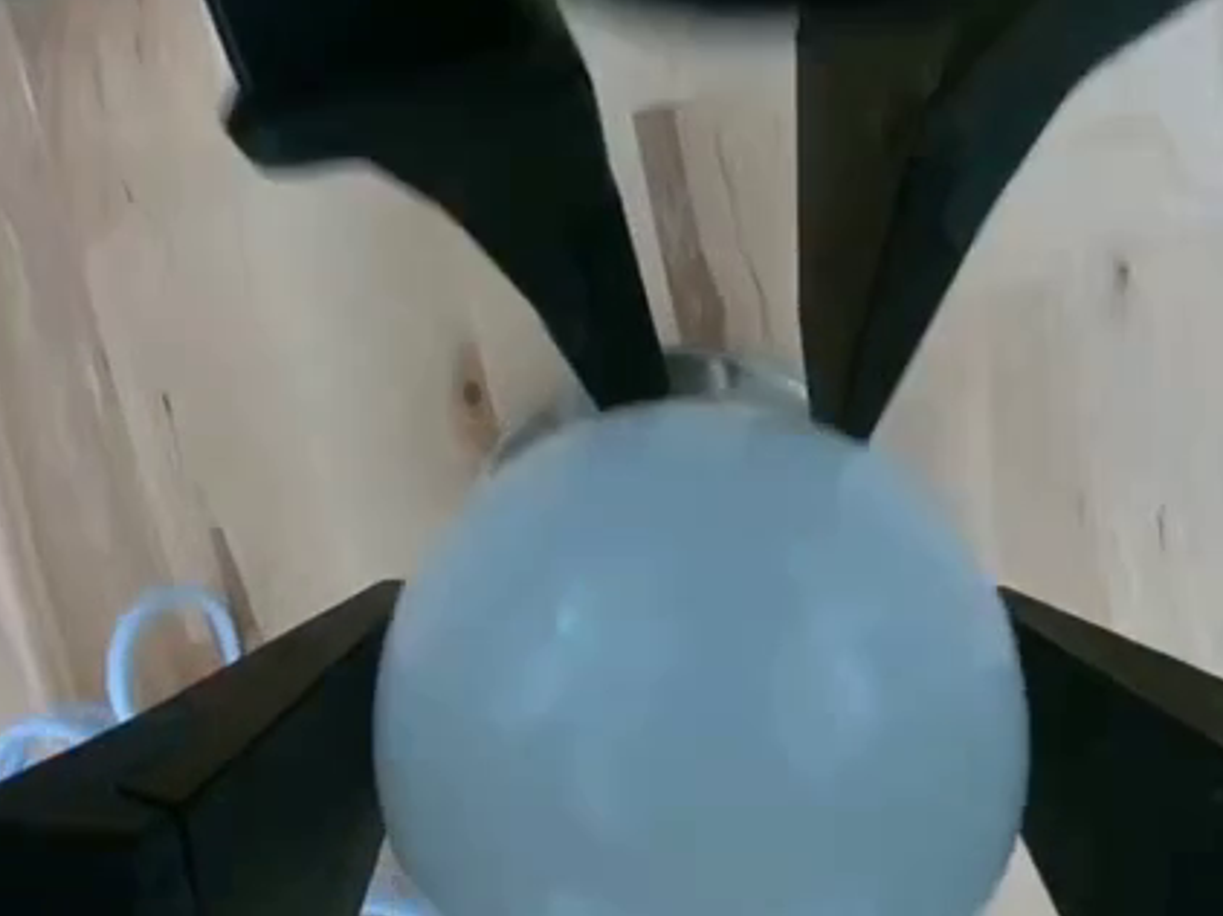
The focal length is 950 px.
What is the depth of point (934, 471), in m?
0.22
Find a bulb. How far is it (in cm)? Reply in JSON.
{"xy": [702, 711], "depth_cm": 7.4}
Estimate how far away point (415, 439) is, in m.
0.22
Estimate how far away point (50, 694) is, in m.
0.23
